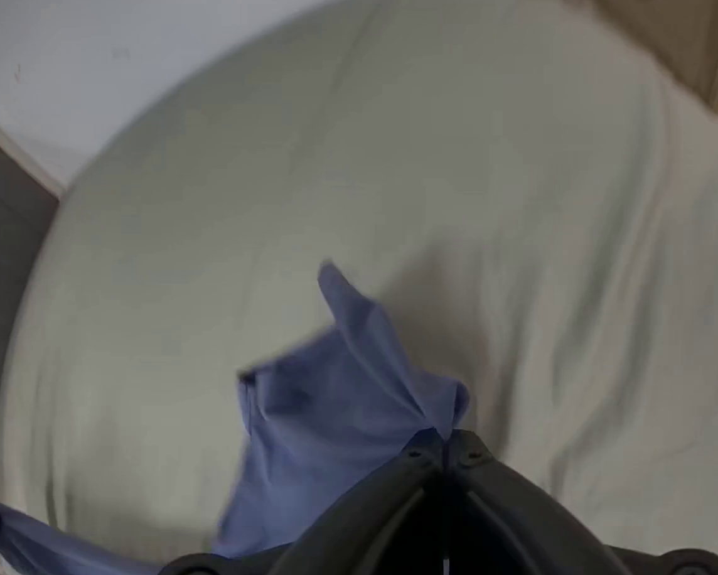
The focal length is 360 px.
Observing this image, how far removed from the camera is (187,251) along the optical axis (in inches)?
13.77

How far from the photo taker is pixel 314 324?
0.791 ft

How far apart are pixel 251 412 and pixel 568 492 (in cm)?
19.9

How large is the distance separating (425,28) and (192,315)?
1.404 feet

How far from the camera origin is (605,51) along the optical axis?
9.81 inches

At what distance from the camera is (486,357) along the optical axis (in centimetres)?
18.4

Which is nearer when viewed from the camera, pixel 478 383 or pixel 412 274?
pixel 478 383

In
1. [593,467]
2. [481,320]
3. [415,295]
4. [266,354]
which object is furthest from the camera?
[266,354]

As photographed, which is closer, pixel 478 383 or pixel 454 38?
pixel 478 383

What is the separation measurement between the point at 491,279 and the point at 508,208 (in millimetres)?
54

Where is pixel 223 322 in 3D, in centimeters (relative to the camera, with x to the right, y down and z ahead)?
(-11.0, 2.7, 28.0)

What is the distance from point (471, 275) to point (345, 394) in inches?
4.11

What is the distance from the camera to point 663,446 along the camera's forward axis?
121 millimetres

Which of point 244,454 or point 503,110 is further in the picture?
point 503,110

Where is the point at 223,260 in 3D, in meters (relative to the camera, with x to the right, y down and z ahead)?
(-0.124, -0.024, 0.314)

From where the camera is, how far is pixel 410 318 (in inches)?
8.38

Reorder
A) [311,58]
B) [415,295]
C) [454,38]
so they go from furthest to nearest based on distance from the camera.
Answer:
[311,58]
[454,38]
[415,295]

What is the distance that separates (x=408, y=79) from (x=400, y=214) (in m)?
0.183

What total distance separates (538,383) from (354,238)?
16.0 centimetres

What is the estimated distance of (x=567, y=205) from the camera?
200 millimetres

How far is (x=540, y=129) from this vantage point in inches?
9.26

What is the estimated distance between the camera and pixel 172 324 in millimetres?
311

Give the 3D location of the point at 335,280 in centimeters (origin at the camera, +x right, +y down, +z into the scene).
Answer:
(-1.6, -0.5, 24.4)
